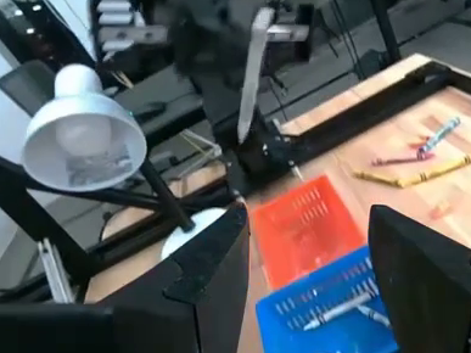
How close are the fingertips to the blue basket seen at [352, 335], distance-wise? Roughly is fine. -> Approx. 0.34 m.
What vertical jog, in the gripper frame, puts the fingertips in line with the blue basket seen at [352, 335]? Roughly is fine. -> 0.26 m down.
